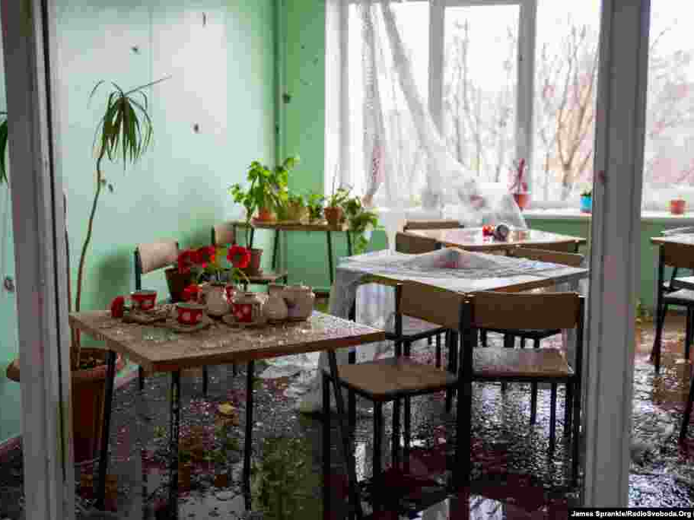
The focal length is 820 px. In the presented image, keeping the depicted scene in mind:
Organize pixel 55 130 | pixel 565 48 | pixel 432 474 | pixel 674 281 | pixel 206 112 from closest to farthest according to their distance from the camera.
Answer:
1. pixel 55 130
2. pixel 432 474
3. pixel 674 281
4. pixel 206 112
5. pixel 565 48

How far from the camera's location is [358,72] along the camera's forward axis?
22.0ft

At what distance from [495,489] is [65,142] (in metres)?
2.42

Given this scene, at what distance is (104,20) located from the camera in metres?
3.99

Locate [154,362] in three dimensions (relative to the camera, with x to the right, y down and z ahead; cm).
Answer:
(-49, 26, 208)

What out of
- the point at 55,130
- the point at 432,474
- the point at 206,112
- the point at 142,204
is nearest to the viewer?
the point at 55,130

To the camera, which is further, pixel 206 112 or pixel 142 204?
pixel 206 112

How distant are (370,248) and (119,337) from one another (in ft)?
14.4

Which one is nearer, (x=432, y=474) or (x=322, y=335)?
(x=322, y=335)

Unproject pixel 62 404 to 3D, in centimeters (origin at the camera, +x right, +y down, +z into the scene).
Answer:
(-67, 34, 191)

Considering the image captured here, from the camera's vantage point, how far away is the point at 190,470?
306cm

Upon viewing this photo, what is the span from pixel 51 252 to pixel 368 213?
3887 millimetres

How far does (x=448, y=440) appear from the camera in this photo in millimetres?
3426

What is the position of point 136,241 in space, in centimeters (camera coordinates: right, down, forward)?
(-114, -10, 441)

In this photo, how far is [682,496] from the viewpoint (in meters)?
2.82

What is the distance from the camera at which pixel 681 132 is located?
627cm

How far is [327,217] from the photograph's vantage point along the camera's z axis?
564cm

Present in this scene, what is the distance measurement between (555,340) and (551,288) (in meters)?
0.91

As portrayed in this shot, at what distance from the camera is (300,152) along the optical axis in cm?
673

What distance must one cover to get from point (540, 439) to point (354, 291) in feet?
3.27

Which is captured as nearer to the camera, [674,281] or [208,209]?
[674,281]

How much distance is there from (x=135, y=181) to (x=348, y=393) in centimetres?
187

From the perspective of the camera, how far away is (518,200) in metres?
6.38
